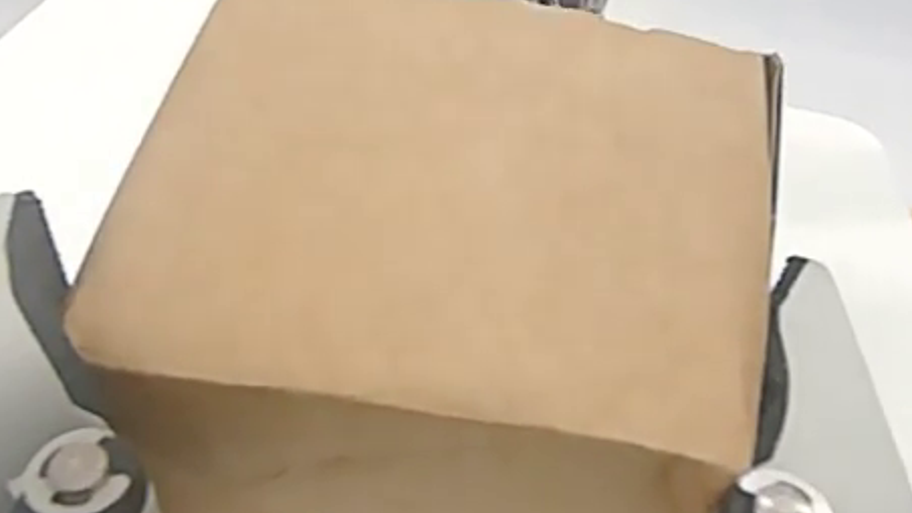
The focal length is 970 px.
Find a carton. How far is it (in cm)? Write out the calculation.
Location: (436, 239)
Edge pixels: (81, 267), (754, 417)
Apparent size = √((754 - 81)² + (417 - 267)²) = 690 px
True size ≈ 7.5 cm
Depth = focal length · true size / apparent size = 970 · 7.5 / 690 = 10.5 cm
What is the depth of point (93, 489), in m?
0.086
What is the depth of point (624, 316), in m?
0.109
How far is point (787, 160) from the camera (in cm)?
64.1
